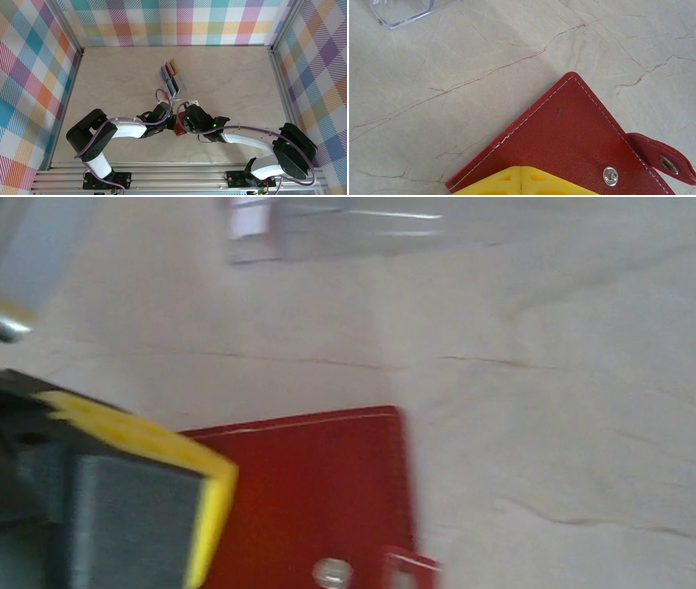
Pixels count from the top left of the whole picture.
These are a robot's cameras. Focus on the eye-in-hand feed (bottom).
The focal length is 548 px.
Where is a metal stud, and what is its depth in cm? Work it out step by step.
Location: (328, 574)
Edge pixels: (313, 575), (351, 575)
Size in pixels = 351 − 313 = 38 px
True size ≈ 1.2 cm
Distance from the camera = focal length × true size / size in pixels = 548 × 1.2 / 38 = 17.3 cm
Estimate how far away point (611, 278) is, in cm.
17.9
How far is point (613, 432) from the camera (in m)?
0.167
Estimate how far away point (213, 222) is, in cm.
21.8
